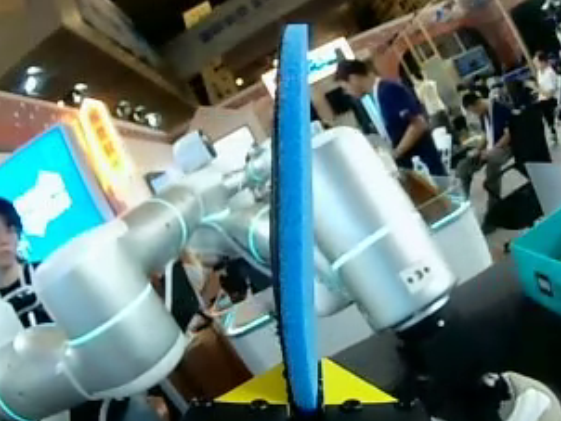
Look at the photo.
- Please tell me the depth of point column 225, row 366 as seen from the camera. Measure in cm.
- ~193.1 centimeters
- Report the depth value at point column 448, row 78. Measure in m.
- ~5.966 meters
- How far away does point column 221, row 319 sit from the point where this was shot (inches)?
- ~69.9 inches
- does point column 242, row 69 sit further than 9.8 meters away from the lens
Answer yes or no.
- no
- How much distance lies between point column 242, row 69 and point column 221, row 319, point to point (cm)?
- ~612.4 centimeters
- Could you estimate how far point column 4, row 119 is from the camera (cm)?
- ~319.9 centimeters
